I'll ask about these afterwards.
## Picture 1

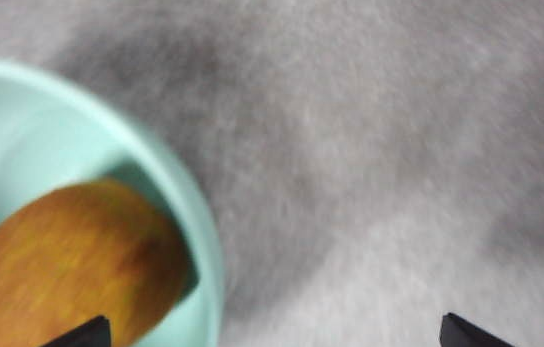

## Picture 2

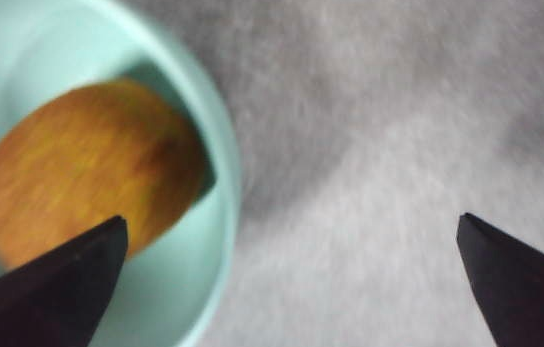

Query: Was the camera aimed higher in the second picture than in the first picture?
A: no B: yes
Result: A
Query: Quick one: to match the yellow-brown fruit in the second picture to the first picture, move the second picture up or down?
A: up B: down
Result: B
